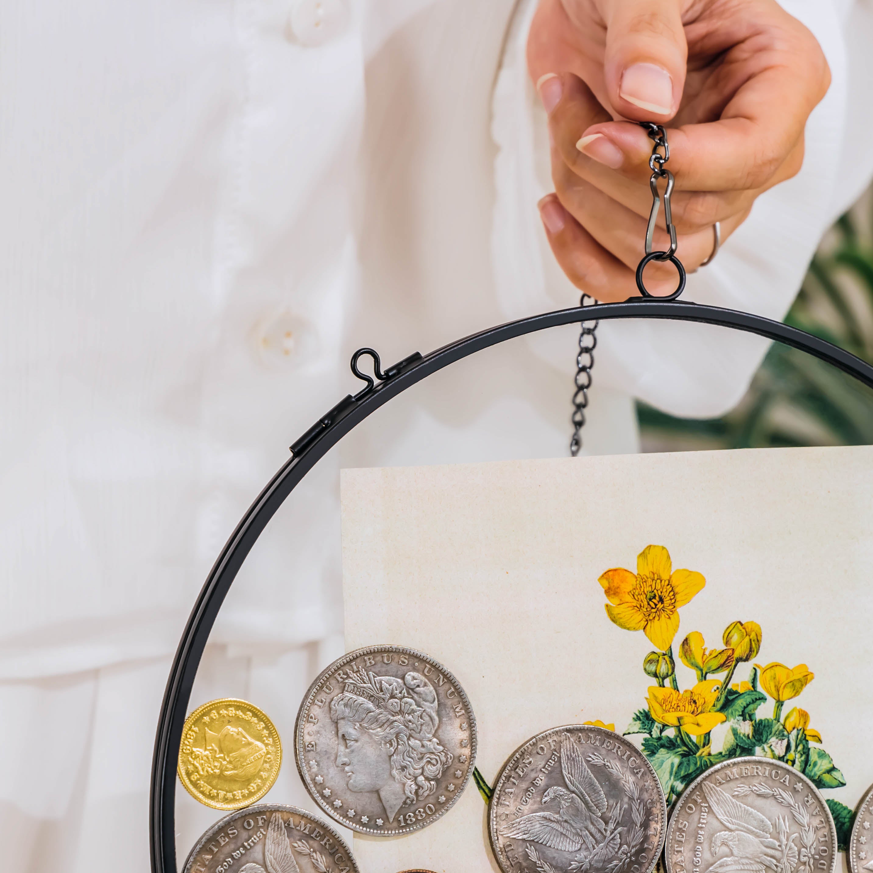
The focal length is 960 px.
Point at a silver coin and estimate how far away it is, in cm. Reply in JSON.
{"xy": [385, 740], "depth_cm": 19.1}
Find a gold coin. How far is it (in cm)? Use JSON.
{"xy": [229, 754], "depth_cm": 19.0}
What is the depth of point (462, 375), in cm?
22.9
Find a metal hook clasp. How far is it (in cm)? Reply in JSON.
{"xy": [665, 213], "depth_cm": 20.9}
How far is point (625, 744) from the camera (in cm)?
20.2
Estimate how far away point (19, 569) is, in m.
0.22
